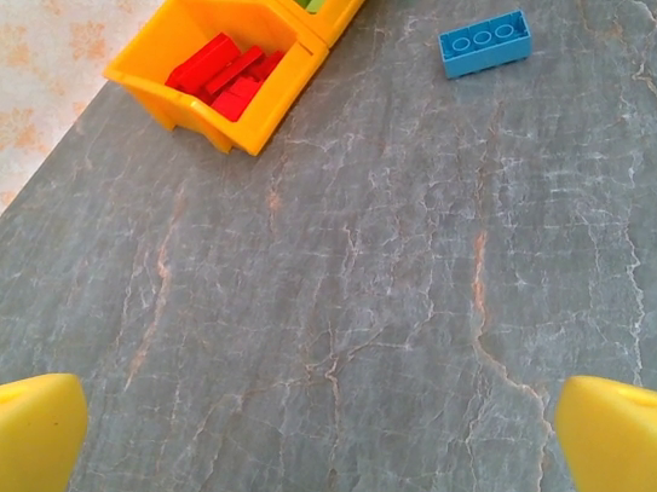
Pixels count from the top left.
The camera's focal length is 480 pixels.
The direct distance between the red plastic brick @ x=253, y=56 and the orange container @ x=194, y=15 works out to 0.092 m.
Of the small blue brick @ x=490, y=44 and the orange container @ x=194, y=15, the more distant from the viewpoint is the orange container.
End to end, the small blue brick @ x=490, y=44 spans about 0.064 m.
